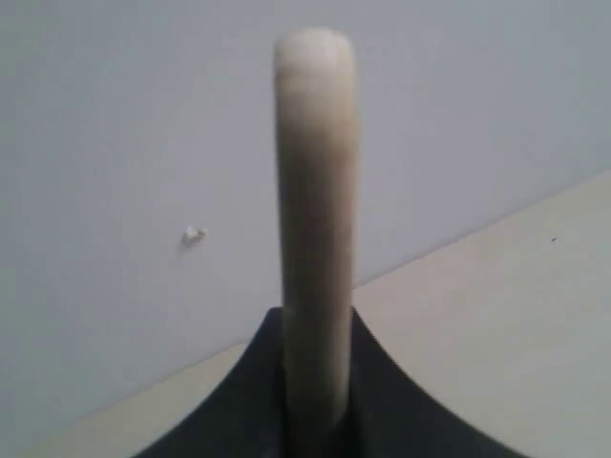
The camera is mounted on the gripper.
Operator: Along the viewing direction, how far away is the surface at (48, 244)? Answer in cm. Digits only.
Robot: 44.2
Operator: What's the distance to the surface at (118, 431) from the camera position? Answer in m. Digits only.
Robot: 0.469
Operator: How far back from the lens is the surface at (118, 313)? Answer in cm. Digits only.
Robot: 47.2
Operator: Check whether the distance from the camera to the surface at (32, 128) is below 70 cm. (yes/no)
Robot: Yes.
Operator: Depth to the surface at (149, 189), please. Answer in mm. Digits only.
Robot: 423
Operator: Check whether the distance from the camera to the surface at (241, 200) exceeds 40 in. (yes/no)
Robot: No.
